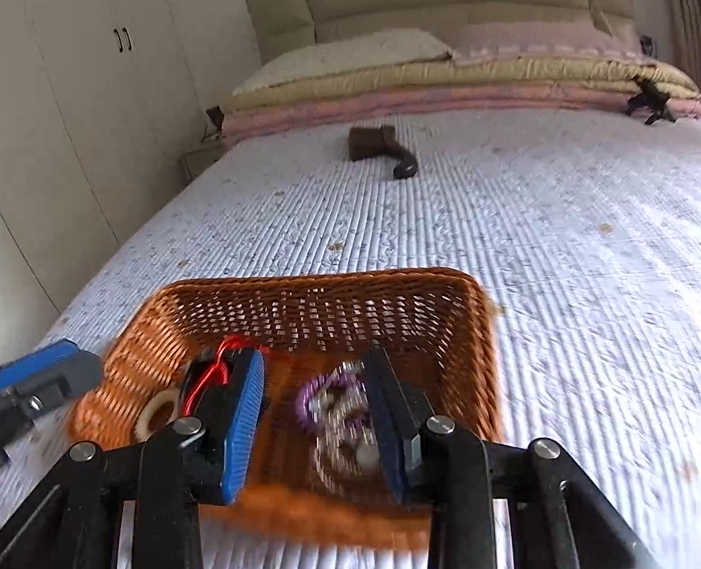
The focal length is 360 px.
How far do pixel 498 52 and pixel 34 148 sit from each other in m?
1.538

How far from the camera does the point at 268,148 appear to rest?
899 millimetres

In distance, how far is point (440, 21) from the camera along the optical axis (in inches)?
46.29

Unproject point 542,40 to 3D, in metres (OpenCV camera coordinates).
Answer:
(0.626, -0.741, 0.820)

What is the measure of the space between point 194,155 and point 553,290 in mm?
1732

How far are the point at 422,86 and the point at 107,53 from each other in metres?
1.329

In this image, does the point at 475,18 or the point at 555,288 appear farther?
the point at 475,18

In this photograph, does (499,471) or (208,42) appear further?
(208,42)

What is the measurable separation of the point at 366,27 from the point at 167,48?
1.060 meters

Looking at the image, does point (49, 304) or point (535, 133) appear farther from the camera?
point (49, 304)

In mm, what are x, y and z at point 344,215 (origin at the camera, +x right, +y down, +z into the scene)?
(-7, -97, 503)

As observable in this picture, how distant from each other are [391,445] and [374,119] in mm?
996

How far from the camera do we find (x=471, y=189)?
0.504 m

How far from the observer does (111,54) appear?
107.5cm

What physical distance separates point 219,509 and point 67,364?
0.101 m

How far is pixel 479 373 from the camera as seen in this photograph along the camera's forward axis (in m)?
0.185

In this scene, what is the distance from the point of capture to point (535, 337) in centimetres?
27.4

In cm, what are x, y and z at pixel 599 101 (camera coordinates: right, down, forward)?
(78.2, -53.8, 80.5)

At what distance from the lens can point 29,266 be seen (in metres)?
0.836

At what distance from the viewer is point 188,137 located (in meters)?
1.675

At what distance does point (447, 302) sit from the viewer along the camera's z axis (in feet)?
0.830

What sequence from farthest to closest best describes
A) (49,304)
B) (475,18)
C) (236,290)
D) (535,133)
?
(475,18), (49,304), (535,133), (236,290)

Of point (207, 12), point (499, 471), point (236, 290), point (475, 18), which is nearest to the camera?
point (499, 471)
